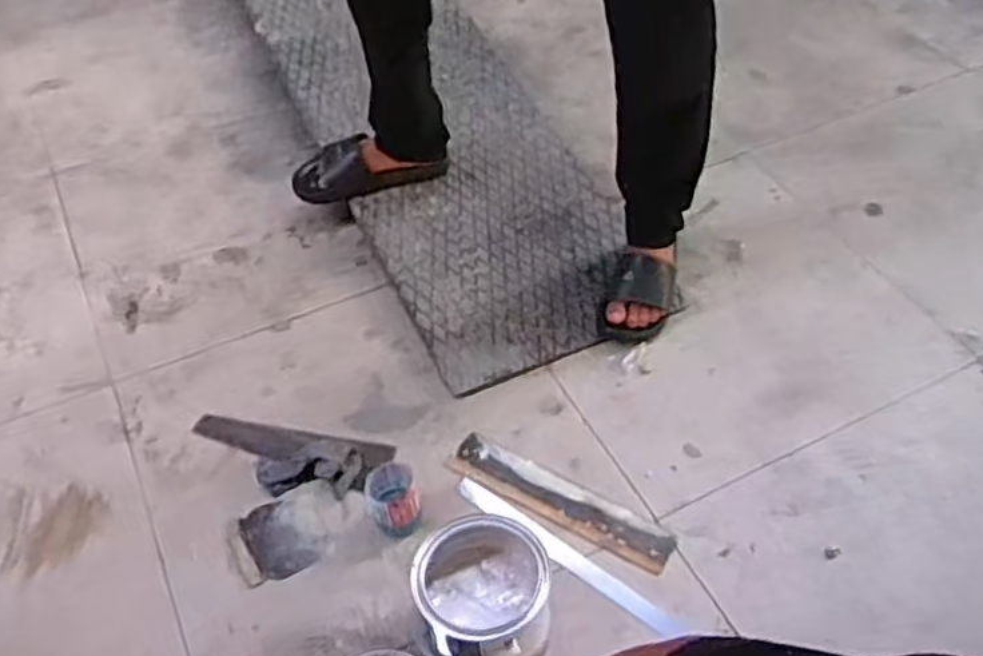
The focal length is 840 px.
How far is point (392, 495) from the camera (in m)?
1.06
